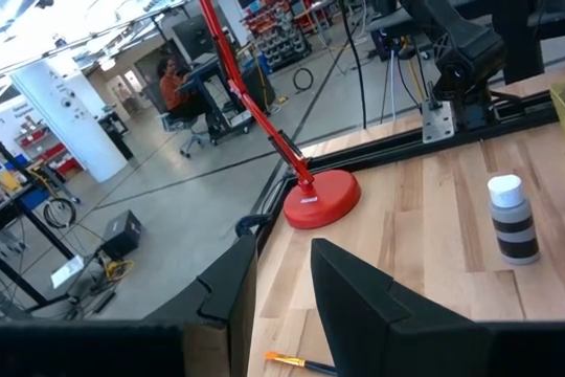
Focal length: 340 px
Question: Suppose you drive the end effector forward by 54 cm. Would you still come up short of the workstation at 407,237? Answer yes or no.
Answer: no

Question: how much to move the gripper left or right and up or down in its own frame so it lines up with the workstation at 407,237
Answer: The gripper should go 8.0 in right and 6.4 in down.

